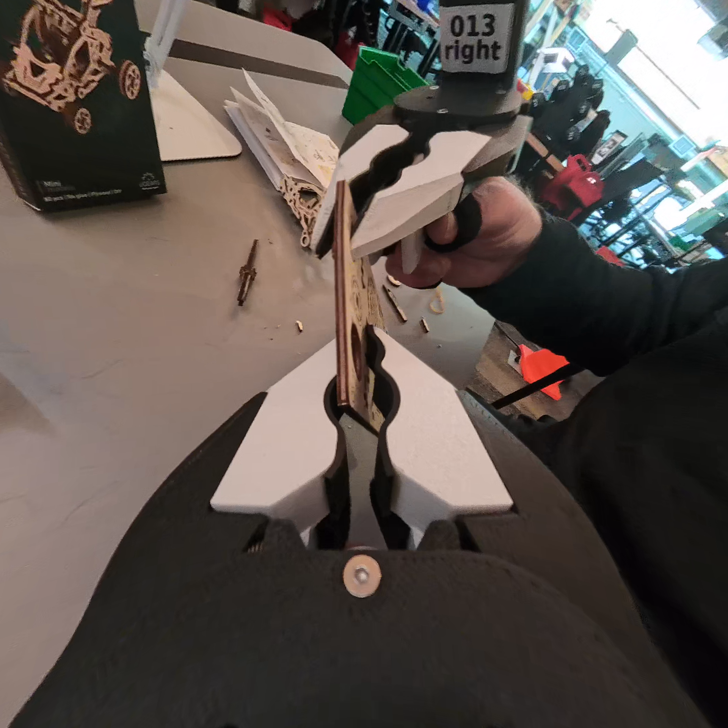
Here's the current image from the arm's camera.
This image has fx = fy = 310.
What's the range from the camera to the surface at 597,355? ~0.340 m.
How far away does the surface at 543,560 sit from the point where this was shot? ~0.054 m.
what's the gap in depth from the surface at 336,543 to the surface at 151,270 ~0.034 m.
